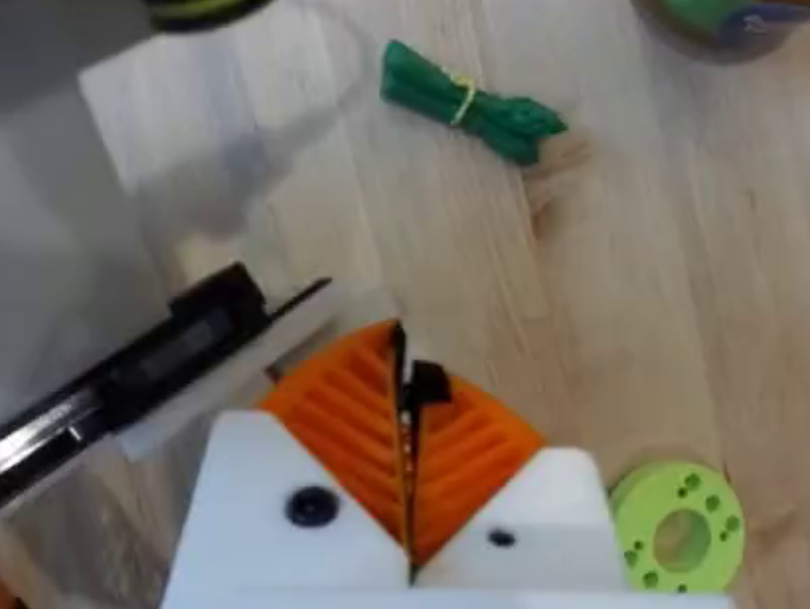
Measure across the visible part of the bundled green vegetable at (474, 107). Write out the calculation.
Real span ≈ 9.1 cm
Endpoints: (384, 63), (540, 139)
Span in the image = √((540 − 384)² + (139 − 63)²) = 174 px
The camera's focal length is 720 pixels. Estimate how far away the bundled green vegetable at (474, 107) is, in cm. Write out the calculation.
Depth = focal length × real span ÷ span in the image = 720 × 9.1 ÷ 174 = 37.7 cm
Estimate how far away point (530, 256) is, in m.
0.408
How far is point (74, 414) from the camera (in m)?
0.174
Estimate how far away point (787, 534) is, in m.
0.456
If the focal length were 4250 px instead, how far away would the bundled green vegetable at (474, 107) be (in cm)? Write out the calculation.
Depth = focal length × real span ÷ span in the image = 4250 × 9.1 ÷ 174 = 222.3 cm
